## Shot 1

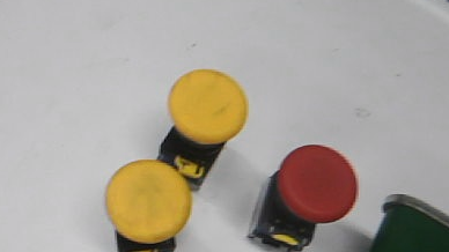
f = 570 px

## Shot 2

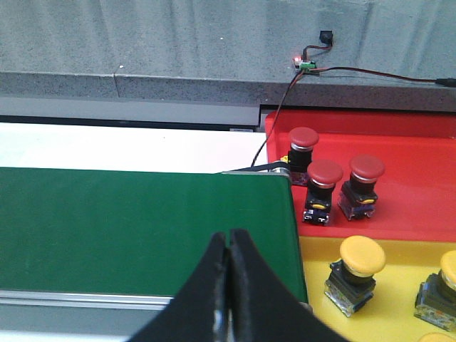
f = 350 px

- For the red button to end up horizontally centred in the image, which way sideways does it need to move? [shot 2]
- Left.
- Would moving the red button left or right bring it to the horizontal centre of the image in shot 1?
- Left.
